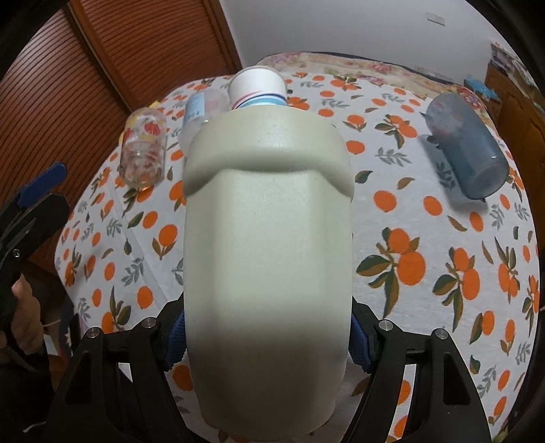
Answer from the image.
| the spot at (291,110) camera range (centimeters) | 7 |
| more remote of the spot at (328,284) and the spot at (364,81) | spot at (364,81) |
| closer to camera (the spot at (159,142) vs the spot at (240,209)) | spot at (240,209) |
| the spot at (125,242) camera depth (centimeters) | 19 |
